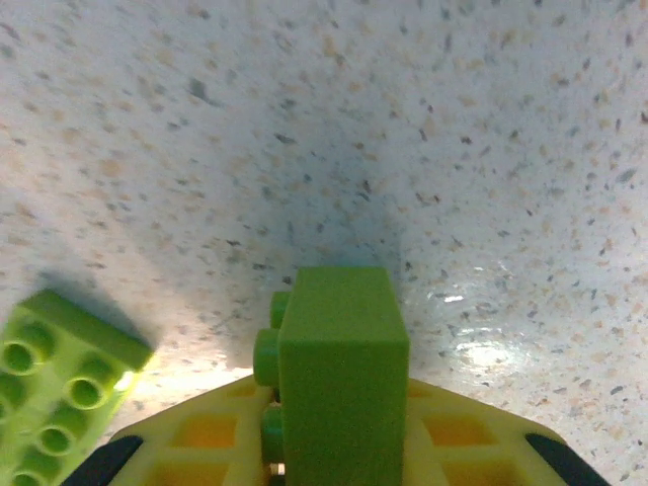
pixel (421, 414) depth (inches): 3
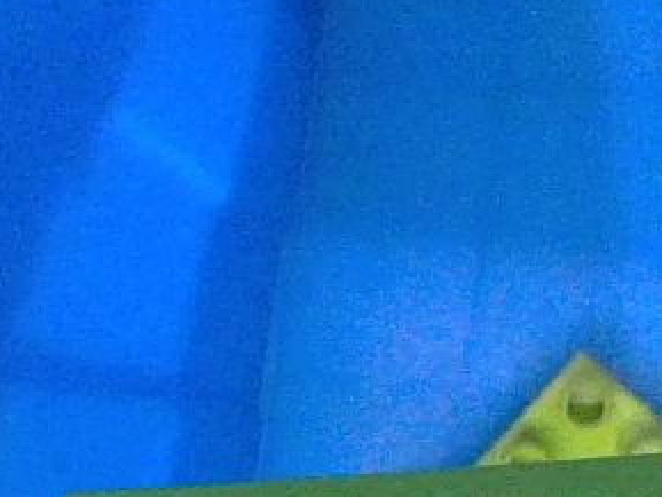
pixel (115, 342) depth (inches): 5
